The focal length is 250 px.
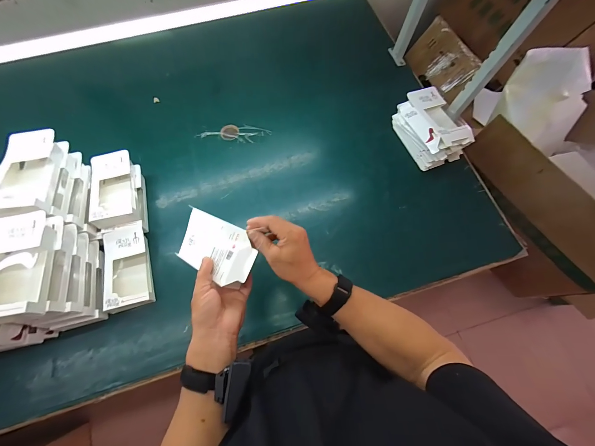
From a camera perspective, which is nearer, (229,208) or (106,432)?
(229,208)

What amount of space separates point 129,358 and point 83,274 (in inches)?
8.37

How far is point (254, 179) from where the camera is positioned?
2.373 ft

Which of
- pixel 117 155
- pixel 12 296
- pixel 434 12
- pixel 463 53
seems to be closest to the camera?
pixel 12 296

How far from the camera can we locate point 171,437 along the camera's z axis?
1.094 ft

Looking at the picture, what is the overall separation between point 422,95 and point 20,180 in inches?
41.59

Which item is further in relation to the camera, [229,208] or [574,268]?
[574,268]

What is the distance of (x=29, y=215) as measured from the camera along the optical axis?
0.49 meters

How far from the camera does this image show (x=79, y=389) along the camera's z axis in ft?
1.82

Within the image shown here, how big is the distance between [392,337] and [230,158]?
645 mm

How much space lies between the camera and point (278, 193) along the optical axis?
73.6 centimetres

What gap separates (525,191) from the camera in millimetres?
794

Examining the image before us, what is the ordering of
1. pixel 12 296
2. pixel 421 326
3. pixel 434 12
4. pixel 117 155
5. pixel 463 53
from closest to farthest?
pixel 421 326 → pixel 12 296 → pixel 117 155 → pixel 463 53 → pixel 434 12

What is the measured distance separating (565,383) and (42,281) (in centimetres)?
207.5

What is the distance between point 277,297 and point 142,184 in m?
0.49

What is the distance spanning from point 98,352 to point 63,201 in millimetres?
349

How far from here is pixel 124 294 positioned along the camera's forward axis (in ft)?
1.93

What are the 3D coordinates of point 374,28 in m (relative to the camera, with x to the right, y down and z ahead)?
(0.284, -0.720, 0.937)

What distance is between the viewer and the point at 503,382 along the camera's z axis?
1.21 metres

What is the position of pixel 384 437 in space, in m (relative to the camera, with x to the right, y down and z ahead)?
(0.078, 0.192, 0.227)

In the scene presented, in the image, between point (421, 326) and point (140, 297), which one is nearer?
point (421, 326)

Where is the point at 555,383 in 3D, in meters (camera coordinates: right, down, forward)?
(1.267, 0.790, 1.242)

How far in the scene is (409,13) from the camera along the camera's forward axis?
774 millimetres
